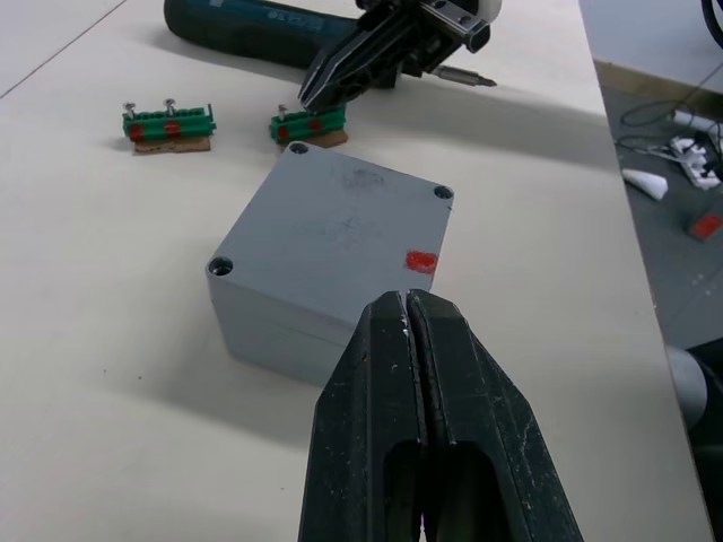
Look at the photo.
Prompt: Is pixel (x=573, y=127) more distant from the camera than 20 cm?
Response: Yes.

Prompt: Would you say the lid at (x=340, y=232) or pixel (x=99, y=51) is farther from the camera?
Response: The farther one is pixel (x=99, y=51).

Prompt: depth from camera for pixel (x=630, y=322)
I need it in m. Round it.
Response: That's 0.22 m.

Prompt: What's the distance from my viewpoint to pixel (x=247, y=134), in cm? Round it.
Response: 27 cm from the camera.

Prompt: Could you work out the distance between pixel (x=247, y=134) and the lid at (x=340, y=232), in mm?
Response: Just about 141 mm.

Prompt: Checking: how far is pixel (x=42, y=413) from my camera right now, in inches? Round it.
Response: That's 6 in.

